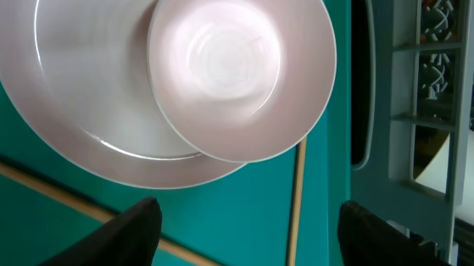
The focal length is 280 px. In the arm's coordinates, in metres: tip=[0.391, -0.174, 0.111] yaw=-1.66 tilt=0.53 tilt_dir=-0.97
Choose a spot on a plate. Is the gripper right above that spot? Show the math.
Plate: at (69, 8)
Spot straight below the gripper: (183, 142)
Error right in the image ≈ -0.064 m
Error up in the image ≈ 0.085 m
Image right, in the arm's axes = (cos(yaw), sin(yaw)) = (cos(-1.66), sin(-1.66)) = (-0.089, -0.996)
Image up, in the arm's axes = (-sin(yaw), cos(yaw)) = (0.996, -0.089)
Move = error right × image right + error up × image up = -0.064 × (-0.089, -0.996) + 0.085 × (0.996, -0.089) = (0.090, 0.056) m
Target = tip + move = (0.391, -0.174) + (0.090, 0.056) = (0.481, -0.118) m
Length of the move = √(0.090² + 0.056²) = 0.106 m
Lined up (within 0.02 m)? 0.106 ≥ 0.02, so no
